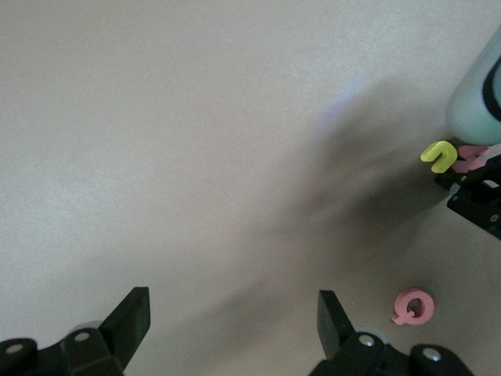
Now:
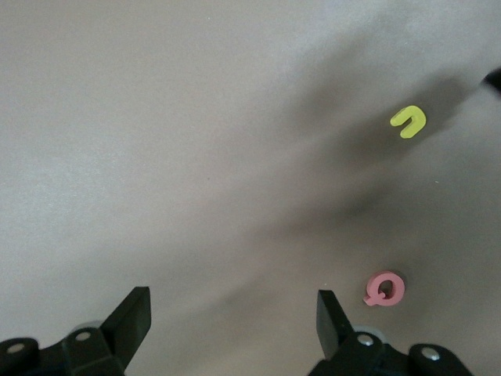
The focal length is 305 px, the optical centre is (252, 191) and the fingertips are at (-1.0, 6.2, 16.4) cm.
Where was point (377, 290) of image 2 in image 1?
[406, 308]
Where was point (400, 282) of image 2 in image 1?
[429, 300]
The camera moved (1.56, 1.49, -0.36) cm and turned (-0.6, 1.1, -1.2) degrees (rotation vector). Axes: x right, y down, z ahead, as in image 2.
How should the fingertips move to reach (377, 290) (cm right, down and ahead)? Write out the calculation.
Same point in image 1: (406, 308)
Lens distortion: small
Corrected for the turn = (406, 308) rotated by (0.6, -1.1, 1.2) degrees = (396, 306)
Disparity in x = 396 - 377 = 19 px
Pixels from centre = 396 - 252 = 144 px
Depth = (focal length * move right - pixels from centre * move ahead) / disparity = (305 * 1.56 - 144 * (-0.36)) / 19 = (475.8 - (-51.84)) / 19 = 527.64 / 19 = 27.8 cm
Right of the camera = (x - centre x) * depth / focal length = (377 - 252) * 27.8 / 305 = 11.4 cm
Down from the camera = (y - centre y) * depth / focal length = (290 - 191) * 27.8 / 305 = 9.0 cm
From the fingertips = (right, down, depth) - fingertips = (11.4, 9.0, 27.8) - (-1.0, 6.2, 16.4) = (12.4, 2.8, 11.4) cm
Is that point where the fingertips would close? no
